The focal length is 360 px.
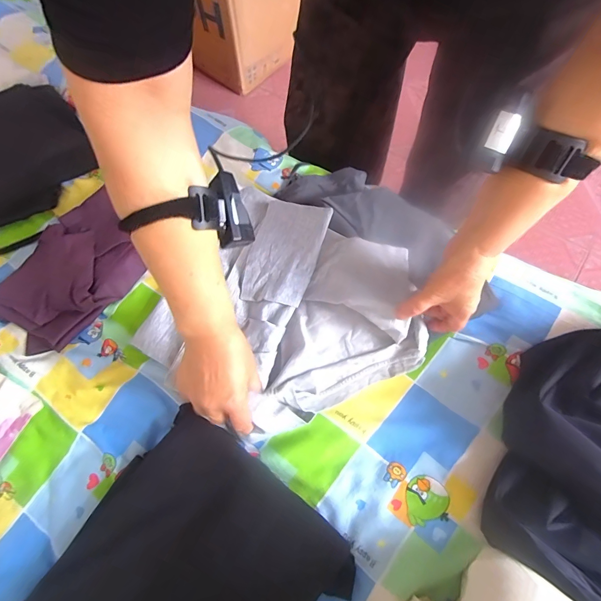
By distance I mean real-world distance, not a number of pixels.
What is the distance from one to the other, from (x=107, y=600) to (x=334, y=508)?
0.24 metres

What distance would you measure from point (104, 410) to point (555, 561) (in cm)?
53.1

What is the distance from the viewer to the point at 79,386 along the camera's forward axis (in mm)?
481

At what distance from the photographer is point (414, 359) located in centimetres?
45.5

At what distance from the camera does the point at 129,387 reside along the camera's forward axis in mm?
478

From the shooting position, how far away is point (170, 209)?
0.28 metres

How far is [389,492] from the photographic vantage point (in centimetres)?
42.0

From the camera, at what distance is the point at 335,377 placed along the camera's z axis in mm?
460

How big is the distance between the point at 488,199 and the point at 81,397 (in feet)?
1.78

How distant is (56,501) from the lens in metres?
0.43

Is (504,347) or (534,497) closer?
(534,497)

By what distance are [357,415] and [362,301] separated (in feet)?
0.47

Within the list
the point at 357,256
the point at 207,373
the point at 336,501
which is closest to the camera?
the point at 207,373

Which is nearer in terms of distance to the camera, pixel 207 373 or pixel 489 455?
pixel 207 373

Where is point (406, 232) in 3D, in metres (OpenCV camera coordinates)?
(0.153, -0.098, 0.517)

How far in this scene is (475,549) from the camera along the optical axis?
1.292ft

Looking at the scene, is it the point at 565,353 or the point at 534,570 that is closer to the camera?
the point at 534,570

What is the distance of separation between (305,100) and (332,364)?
41.5 cm

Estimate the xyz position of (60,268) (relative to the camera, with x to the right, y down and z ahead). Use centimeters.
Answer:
(-34.8, -4.7, 52.1)

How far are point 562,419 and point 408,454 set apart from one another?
0.556 ft

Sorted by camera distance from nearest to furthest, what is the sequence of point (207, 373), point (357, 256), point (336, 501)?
1. point (207, 373)
2. point (336, 501)
3. point (357, 256)

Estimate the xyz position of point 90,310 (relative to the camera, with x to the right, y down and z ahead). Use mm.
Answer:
(-293, 14, 502)

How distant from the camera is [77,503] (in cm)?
42.8
